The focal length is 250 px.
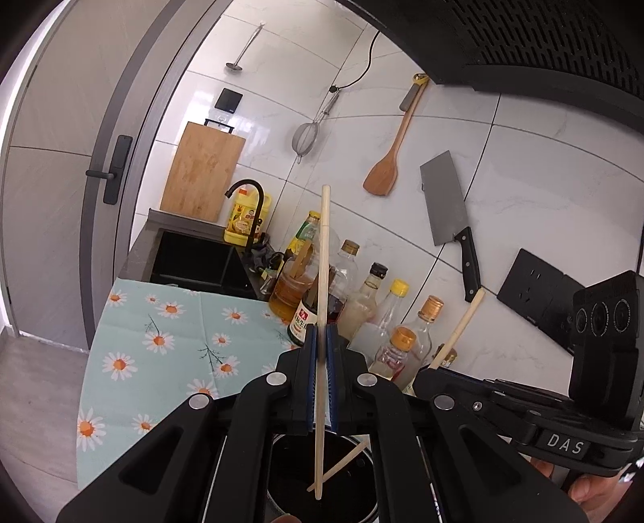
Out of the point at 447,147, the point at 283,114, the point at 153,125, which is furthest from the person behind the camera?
the point at 283,114

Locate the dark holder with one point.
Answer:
(354,495)

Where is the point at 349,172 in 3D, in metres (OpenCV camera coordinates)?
(0.076, -0.282, 0.685)

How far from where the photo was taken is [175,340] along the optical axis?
38.9 centimetres

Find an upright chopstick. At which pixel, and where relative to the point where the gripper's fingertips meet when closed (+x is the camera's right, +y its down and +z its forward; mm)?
(323, 281), offset (0, -28, 4)

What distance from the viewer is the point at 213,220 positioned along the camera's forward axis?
0.946m

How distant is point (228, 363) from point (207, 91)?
93.6cm

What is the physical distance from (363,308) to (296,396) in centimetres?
41.6

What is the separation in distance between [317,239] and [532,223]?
46.7 centimetres

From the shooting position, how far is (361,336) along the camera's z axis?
1.519 ft

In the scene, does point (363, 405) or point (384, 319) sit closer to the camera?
point (363, 405)

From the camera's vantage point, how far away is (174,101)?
25.76 inches

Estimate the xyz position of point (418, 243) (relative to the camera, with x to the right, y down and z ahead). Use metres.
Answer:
(0.188, -0.050, 0.466)

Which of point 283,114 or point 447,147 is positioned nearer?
point 447,147

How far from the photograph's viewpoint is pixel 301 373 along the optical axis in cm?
8.3

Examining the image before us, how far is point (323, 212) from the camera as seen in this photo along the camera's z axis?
137mm

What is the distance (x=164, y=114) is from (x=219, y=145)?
278 millimetres

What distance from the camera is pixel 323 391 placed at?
126 mm

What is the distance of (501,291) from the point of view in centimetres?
31.2
